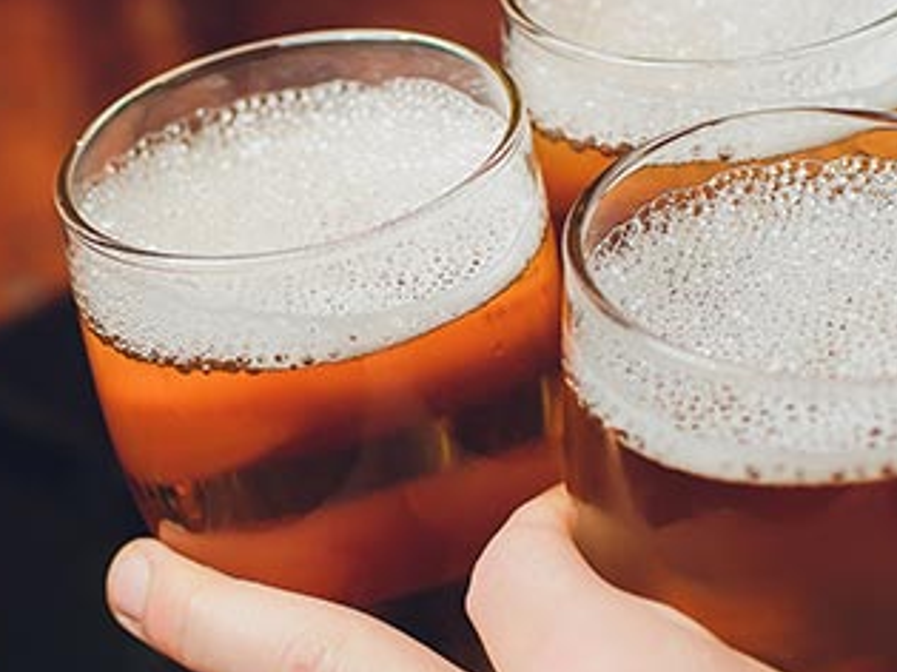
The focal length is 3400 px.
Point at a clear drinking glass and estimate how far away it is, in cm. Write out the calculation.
Location: (320, 311)
Edge pixels: (257, 44), (394, 619)
Apparent size = sqrt((394 - 257)**2 + (619 - 44)**2) = 591 px
Physical size ~ 9.4 cm
Depth = focal length * physical size / apparent size = 3400 * 9.4 / 591 = 54.1 cm
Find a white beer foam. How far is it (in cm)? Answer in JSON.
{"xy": [830, 323], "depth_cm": 50.7}
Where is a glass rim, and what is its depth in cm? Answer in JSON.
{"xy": [864, 123], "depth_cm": 52.3}
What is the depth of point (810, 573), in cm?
48.4
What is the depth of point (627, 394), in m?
0.491
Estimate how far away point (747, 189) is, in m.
0.531
